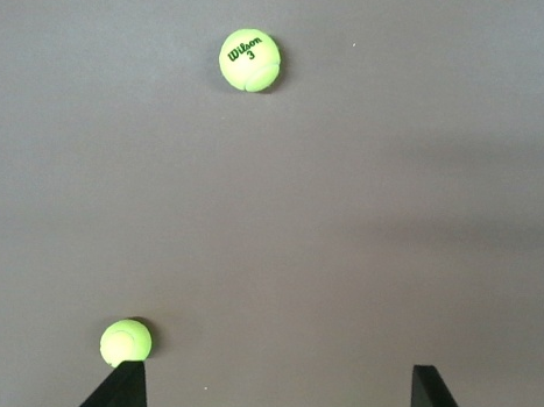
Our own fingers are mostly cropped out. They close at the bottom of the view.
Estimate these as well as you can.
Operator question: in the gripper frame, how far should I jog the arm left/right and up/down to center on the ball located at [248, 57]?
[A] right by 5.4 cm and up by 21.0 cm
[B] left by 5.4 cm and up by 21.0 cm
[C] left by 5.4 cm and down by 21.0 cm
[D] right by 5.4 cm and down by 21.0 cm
[B]
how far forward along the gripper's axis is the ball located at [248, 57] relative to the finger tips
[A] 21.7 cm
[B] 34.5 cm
[B]
